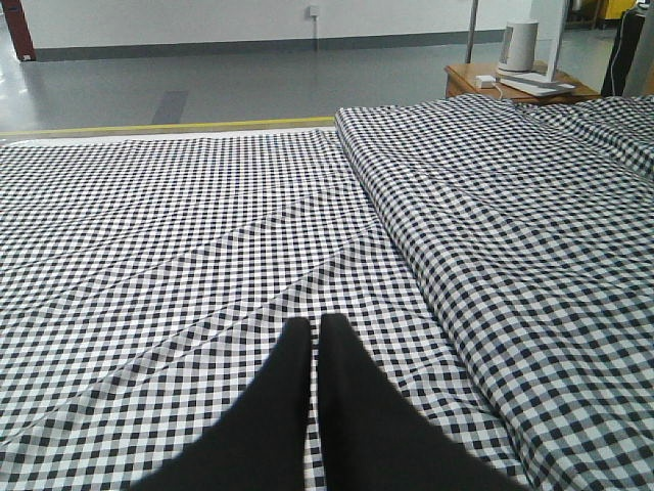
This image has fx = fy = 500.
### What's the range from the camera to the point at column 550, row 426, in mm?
About 514 millimeters

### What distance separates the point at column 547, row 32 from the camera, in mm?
About 1820 millimeters

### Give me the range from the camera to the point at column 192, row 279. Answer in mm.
About 858 millimeters

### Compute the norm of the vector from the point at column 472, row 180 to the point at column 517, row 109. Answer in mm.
About 423 millimeters

